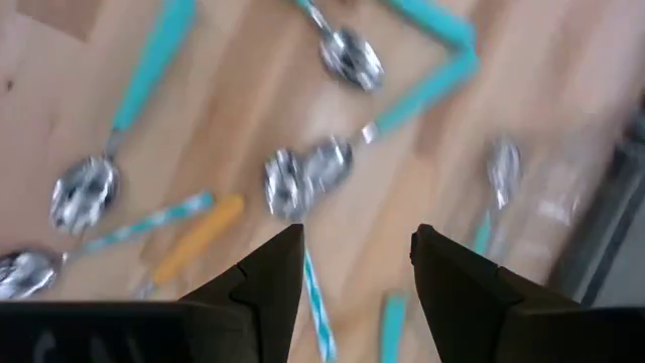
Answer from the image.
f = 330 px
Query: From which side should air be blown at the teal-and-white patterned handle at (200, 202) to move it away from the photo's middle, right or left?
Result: right
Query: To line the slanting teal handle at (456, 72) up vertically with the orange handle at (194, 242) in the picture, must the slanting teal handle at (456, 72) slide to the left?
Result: yes
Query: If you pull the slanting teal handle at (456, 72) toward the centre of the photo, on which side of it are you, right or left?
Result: left
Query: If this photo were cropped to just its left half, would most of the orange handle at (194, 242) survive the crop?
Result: yes
